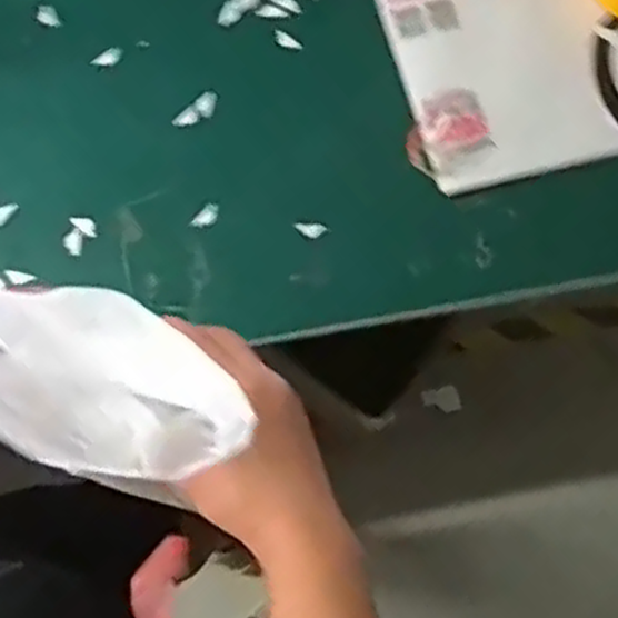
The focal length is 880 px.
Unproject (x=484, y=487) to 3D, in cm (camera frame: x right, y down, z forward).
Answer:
(29.0, 29.4, 145.9)

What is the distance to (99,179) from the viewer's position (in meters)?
0.82

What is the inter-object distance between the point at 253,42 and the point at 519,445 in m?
0.88

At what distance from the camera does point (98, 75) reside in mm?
833

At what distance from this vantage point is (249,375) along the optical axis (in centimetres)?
49.9

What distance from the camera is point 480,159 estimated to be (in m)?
0.78

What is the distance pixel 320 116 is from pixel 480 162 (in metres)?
0.17

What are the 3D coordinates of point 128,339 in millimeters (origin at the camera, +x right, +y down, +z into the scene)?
(-89, 15, 448)

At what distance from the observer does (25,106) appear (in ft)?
2.71

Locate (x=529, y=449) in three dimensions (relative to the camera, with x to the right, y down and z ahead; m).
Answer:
(0.365, 0.233, 1.451)

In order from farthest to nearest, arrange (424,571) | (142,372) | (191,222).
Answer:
(424,571) → (191,222) → (142,372)

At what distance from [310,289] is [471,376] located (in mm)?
737

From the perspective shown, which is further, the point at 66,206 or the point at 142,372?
the point at 66,206

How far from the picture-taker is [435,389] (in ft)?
4.85

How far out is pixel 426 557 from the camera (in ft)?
4.55

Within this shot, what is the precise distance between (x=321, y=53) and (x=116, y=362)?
1.634ft

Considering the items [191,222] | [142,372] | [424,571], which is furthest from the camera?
[424,571]

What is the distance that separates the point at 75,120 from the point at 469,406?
0.89m

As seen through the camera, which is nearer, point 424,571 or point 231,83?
point 231,83

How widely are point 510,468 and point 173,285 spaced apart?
2.826ft

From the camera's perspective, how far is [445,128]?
79.9 cm

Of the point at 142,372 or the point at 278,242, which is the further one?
the point at 278,242

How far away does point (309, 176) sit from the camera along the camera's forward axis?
84.2 cm
